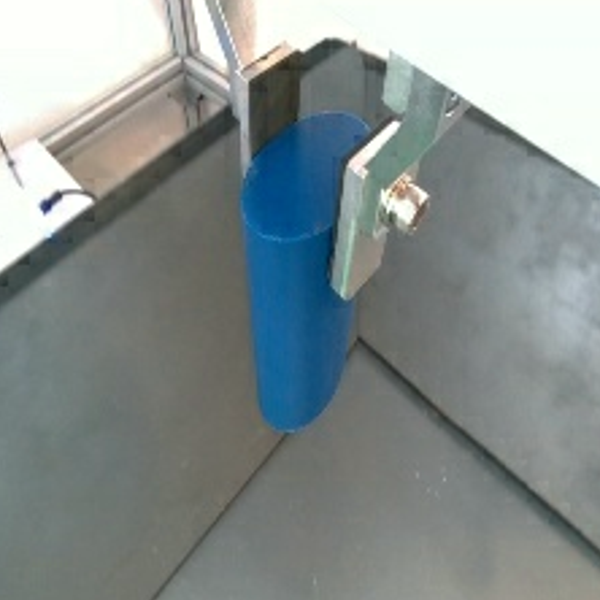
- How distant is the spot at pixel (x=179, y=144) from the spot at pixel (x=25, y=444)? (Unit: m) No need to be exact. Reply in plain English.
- Between the spot at pixel (x=25, y=444) and the spot at pixel (x=179, y=144), the distance is 0.21 m.
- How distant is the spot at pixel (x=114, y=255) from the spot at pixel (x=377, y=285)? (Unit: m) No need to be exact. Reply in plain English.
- Between the spot at pixel (x=377, y=285) and the spot at pixel (x=114, y=255), the distance is 0.26 m.
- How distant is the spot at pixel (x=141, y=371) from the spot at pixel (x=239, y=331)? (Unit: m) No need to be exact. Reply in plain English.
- Between the spot at pixel (x=239, y=331) and the spot at pixel (x=141, y=371), the distance is 0.09 m.
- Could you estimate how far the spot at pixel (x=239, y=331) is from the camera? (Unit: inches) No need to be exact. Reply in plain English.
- The distance between the lens and the spot at pixel (x=239, y=331) is 15 in.
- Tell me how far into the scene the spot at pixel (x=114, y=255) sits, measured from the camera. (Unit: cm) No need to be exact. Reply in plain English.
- Relative to the camera, the spot at pixel (x=114, y=255) sits at a depth of 33 cm.
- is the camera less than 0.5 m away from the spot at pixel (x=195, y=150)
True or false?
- True
